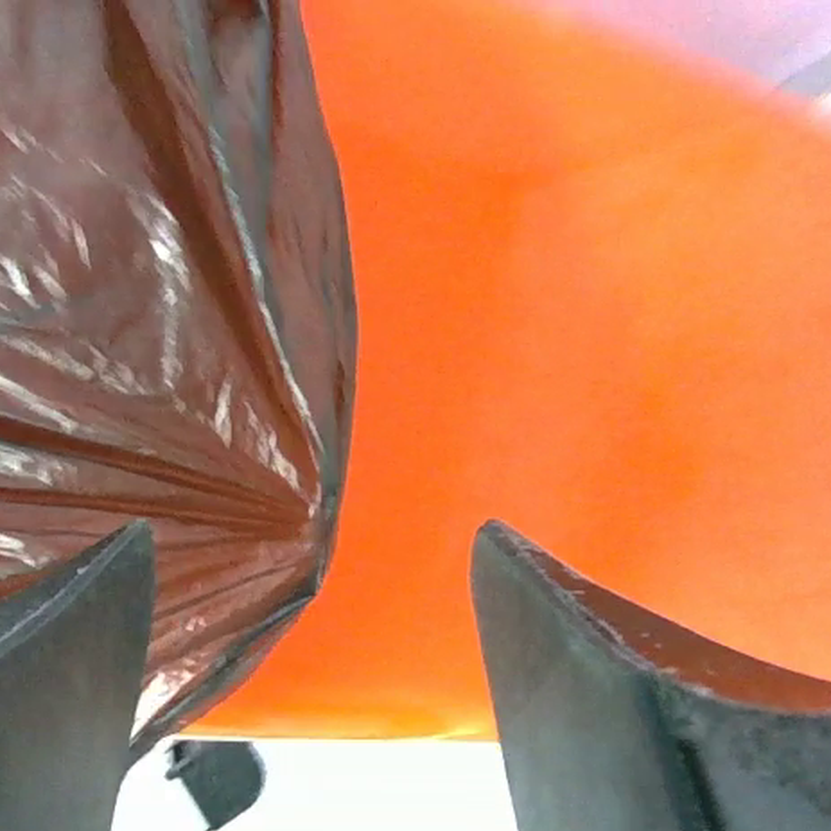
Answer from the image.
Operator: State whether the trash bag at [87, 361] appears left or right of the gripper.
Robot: left
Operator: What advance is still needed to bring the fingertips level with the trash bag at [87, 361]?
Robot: Roughly 3.7 centimeters.
